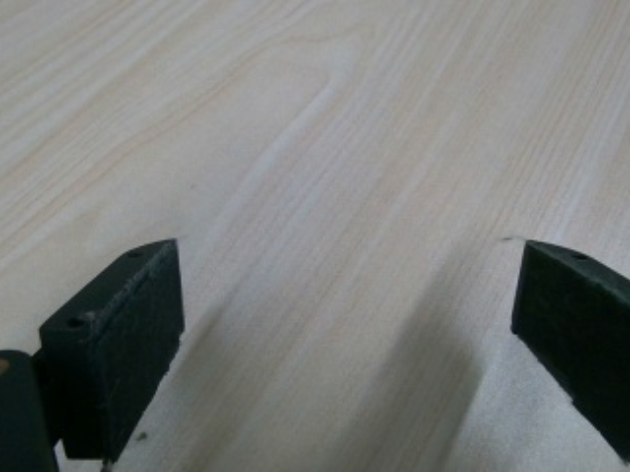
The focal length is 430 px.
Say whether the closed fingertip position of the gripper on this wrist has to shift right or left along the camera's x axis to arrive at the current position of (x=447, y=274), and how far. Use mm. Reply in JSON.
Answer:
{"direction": "right", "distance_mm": 29}

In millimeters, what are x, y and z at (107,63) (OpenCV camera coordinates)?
(-73, -60, 148)

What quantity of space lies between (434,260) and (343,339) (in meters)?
0.035

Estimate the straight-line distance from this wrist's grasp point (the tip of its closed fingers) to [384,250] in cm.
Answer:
1.6

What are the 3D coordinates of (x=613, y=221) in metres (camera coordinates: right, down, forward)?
(0.092, -0.005, 0.131)

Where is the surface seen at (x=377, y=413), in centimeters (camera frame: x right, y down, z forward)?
(1.5, 4.4, 10.5)

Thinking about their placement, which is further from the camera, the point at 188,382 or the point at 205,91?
the point at 205,91

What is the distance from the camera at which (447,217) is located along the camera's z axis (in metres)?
0.129

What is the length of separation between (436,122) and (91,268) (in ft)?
0.380

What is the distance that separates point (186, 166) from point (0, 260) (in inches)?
2.25

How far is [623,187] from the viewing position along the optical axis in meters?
0.136

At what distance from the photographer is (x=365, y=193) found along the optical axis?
0.131 metres

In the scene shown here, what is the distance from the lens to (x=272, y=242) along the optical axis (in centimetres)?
12.3

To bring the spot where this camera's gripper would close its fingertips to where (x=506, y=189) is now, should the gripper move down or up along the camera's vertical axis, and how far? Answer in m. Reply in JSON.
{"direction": "up", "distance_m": 0.022}

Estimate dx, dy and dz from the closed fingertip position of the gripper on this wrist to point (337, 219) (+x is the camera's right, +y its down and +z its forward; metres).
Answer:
(-0.002, -0.012, 0.013)

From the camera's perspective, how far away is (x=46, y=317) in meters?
0.111

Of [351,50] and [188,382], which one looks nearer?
[188,382]

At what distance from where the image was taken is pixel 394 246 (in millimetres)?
124

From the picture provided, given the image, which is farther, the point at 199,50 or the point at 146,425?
the point at 199,50

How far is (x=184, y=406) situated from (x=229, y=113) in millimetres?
91

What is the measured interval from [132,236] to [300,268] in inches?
1.92

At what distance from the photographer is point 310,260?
0.121 meters

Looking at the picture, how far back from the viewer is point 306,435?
10.3cm

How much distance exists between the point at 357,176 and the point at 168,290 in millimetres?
70

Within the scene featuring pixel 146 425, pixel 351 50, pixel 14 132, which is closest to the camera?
pixel 146 425

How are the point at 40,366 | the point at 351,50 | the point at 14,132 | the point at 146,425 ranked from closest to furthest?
the point at 40,366 < the point at 146,425 < the point at 14,132 < the point at 351,50

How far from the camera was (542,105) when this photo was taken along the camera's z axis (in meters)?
0.149
